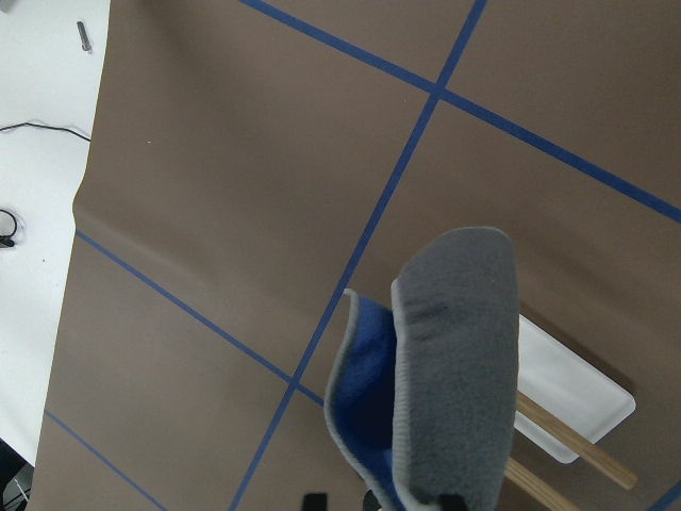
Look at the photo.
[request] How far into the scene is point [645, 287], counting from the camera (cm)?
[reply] 44 cm
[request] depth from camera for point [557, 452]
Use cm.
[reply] 52 cm
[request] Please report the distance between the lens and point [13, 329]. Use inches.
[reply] 42 in
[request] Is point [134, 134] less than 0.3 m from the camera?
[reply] no
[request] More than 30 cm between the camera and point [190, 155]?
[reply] yes
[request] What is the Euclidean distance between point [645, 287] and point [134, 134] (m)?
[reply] 0.60 m
